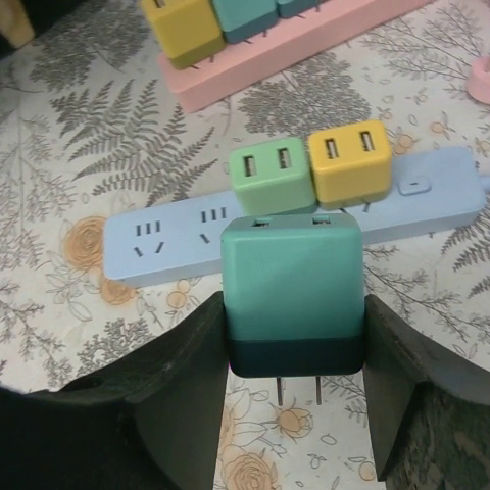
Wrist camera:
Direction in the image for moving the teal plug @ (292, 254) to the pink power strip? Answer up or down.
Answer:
Up.
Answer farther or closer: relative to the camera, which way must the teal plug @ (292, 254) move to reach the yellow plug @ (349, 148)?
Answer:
Farther.
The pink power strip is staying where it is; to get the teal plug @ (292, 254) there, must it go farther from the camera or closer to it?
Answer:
Farther.
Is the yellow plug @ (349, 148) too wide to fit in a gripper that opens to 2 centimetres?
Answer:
Yes.
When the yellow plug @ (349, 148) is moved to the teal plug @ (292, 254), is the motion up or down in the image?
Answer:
Down.
